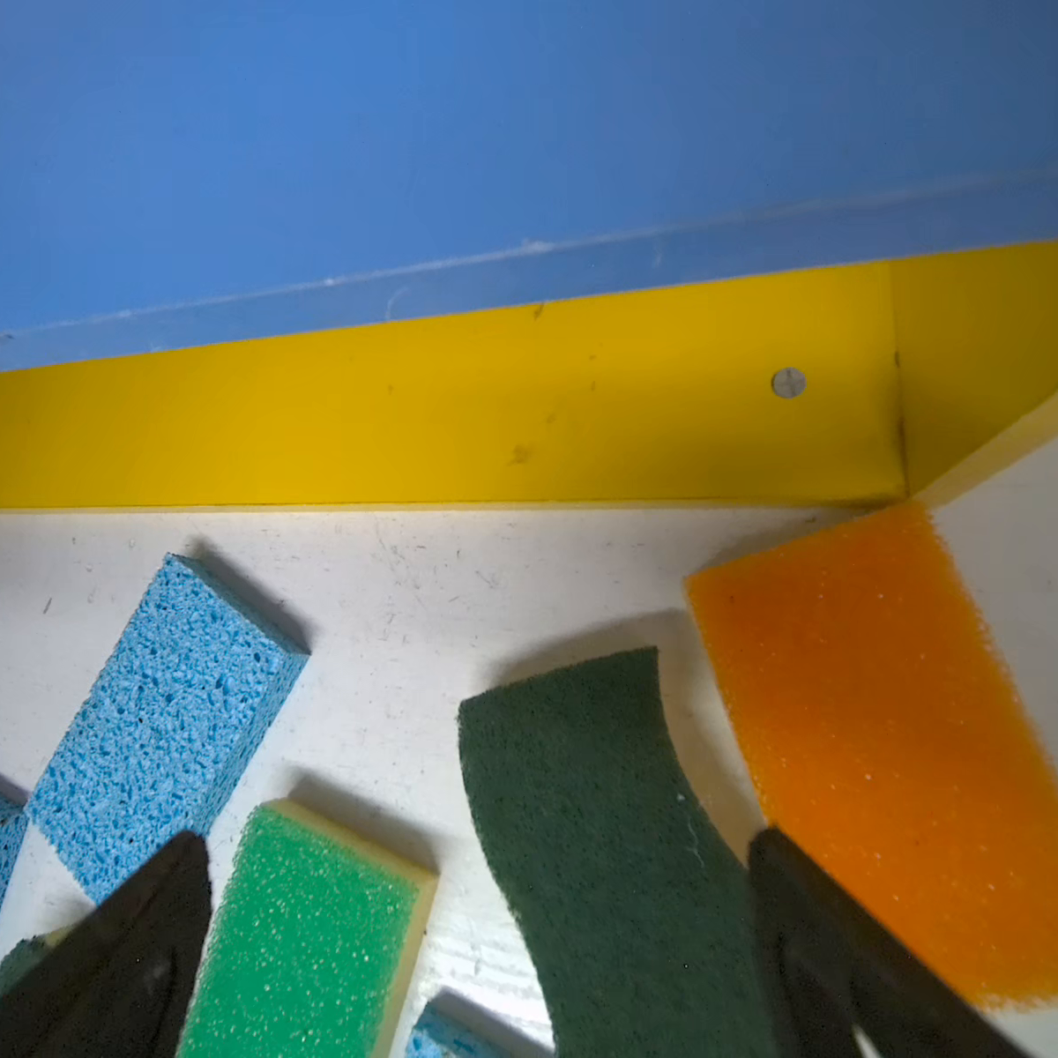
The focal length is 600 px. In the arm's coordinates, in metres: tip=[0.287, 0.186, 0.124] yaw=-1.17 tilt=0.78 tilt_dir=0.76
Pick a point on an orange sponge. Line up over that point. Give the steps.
Orange sponge: pixel (898, 733)
Spot straight below the gripper: (572, 777)
Gap right in the picture ≈ 0.086 m
Gap up in the picture ≈ 0.013 m
Picture right, in the arm's axes = (cos(yaw), sin(yaw)) = (cos(-1.17), sin(-1.17)) = (0.390, -0.921)
Picture up, in the arm's axes = (-sin(yaw), cos(yaw)) = (0.921, 0.390)
Move = gap right · picture right + gap up · picture up = 0.086 · (0.390, -0.921) + 0.013 · (0.921, 0.390) = (0.046, -0.074) m
New position = tip + move = (0.287, 0.186) + (0.046, -0.074) = (0.333, 0.112) m
Distance to move = √(0.046² + (-0.074)²) = 0.087 m
Already lined up (within 0.02 m)? 0.087 ≥ 0.02, so no
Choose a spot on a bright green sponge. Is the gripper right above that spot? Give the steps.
Bright green sponge: pixel (312, 923)
Spot straight below the gripper: (572, 777)
Gap right in the picture ≈ -0.090 m
Gap up in the picture ≈ -0.046 m
Picture right, in the arm's axes = (cos(yaw), sin(yaw)) = (cos(-1.17), sin(-1.17)) = (0.390, -0.921)
Picture up, in the arm's axes = (-sin(yaw), cos(yaw)) = (0.921, 0.390)
Move = gap right · picture right + gap up · picture up = -0.090 · (0.390, -0.921) + (-0.046) · (0.921, 0.390) = (-0.077, 0.065) m
New position = tip + move = (0.287, 0.186) + (-0.077, 0.065) = (0.210, 0.251) m
Distance to move = √((-0.077)² + 0.065²) = 0.101 m
Lined up (within 0.02 m)? 0.101 ≥ 0.02, so no
